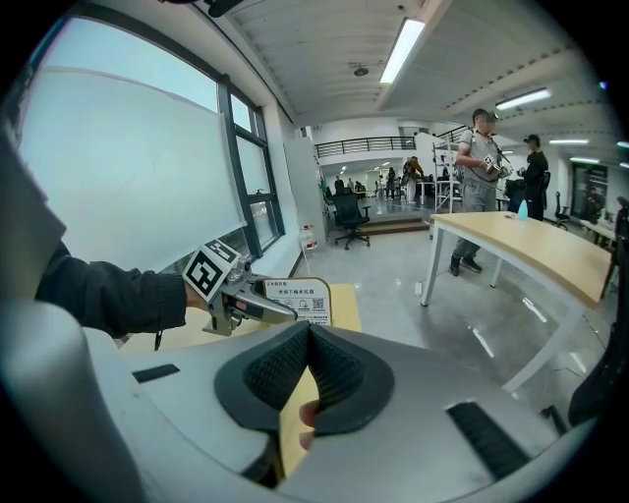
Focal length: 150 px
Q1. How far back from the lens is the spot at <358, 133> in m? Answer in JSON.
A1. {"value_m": 3.97}

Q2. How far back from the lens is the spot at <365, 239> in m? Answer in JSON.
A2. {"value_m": 2.43}

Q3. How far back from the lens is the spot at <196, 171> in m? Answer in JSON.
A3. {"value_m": 0.91}

